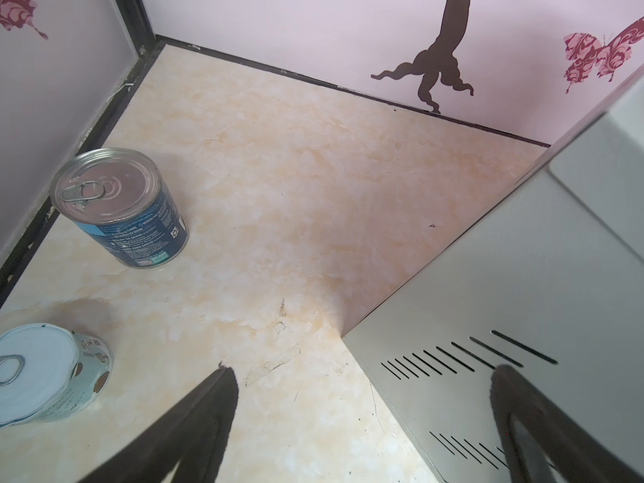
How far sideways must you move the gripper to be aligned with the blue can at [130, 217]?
220 mm left
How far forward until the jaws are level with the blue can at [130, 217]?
About 179 mm
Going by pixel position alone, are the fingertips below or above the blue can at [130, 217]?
Below
